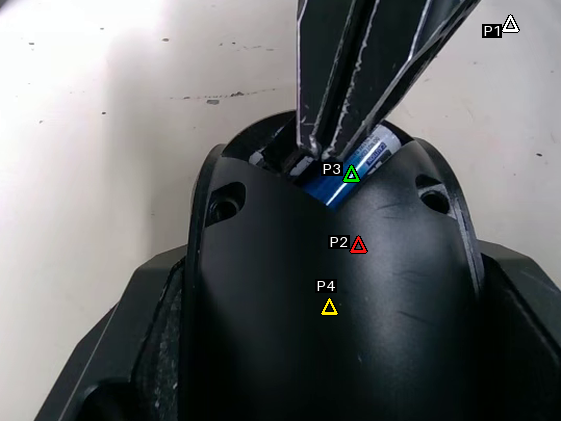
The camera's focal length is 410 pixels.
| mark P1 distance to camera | 147 mm |
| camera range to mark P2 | 74 mm |
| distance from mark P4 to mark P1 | 137 mm |
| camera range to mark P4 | 71 mm |
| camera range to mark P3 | 82 mm |
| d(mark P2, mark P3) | 15 mm |
